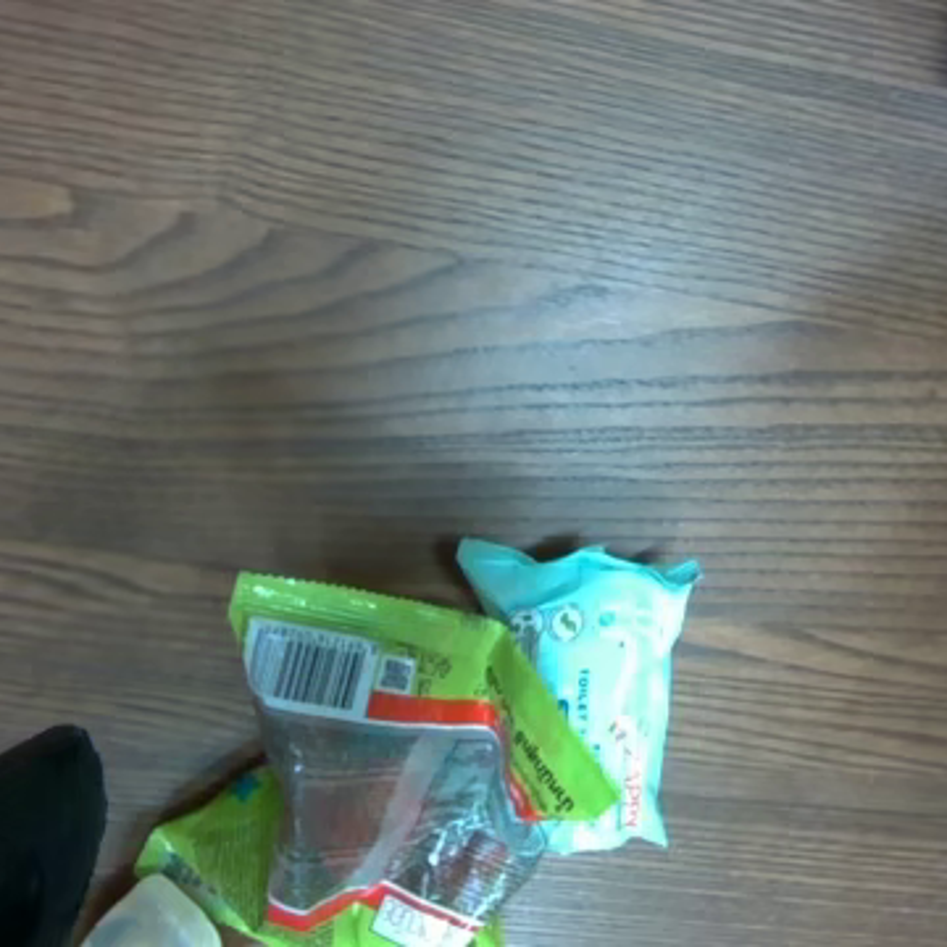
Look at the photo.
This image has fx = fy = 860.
Report the longest visible dimension of the barcode at (311,666).
(A) 34 mm
(B) 17 mm
(C) 8 mm
-> A
Can I get the width of the barcode at (311,666)?
(A) 37 mm
(B) 24 mm
(C) 55 mm
-> B
